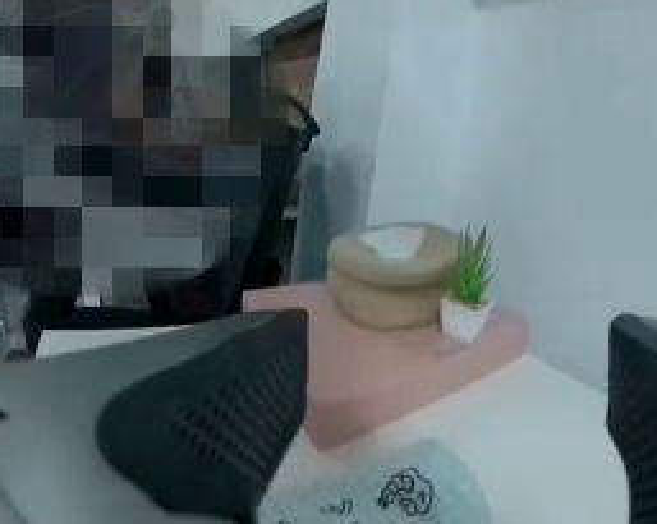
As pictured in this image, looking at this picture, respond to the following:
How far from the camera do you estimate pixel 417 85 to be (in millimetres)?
657

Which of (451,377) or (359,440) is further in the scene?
(451,377)

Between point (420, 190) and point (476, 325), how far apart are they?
1.203 feet

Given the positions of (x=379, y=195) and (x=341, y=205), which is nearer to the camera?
(x=379, y=195)

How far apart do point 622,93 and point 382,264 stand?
0.416 meters

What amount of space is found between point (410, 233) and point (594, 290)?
0.292 meters

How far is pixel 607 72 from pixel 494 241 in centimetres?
36.6

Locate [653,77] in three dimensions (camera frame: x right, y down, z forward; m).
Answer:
(0.427, -0.224, 0.350)

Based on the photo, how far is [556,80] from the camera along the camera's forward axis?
0.497 metres

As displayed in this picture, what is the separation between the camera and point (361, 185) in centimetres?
74.8

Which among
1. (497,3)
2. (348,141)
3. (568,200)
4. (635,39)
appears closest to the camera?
(635,39)

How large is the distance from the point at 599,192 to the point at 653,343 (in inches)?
20.77

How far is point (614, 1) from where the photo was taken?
0.367 metres

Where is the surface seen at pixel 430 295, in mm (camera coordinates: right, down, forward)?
(123, 44, 483)

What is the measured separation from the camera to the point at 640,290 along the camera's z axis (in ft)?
1.414

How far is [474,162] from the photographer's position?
701 millimetres

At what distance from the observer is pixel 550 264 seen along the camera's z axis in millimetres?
568

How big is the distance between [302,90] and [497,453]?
1.603 m

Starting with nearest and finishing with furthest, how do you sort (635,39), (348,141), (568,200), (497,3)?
(635,39) → (568,200) → (497,3) → (348,141)

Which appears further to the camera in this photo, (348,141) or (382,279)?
(348,141)

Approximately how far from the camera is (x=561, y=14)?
0.457 metres

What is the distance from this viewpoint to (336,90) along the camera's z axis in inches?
33.30

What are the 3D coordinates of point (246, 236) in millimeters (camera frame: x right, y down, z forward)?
(-134, -39, 669)
